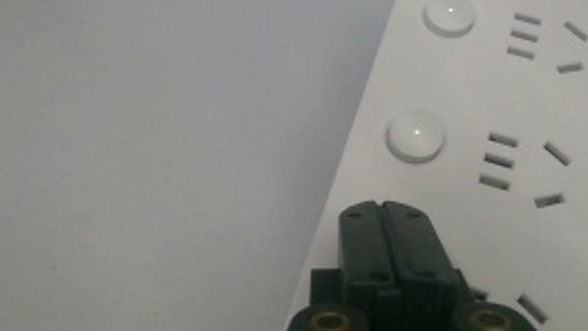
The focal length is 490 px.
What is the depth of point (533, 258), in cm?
11.6
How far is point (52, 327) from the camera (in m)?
0.137
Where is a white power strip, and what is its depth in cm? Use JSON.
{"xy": [479, 144], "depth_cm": 12.7}
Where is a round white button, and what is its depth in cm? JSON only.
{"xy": [416, 128], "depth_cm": 12.6}
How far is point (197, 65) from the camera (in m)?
0.171
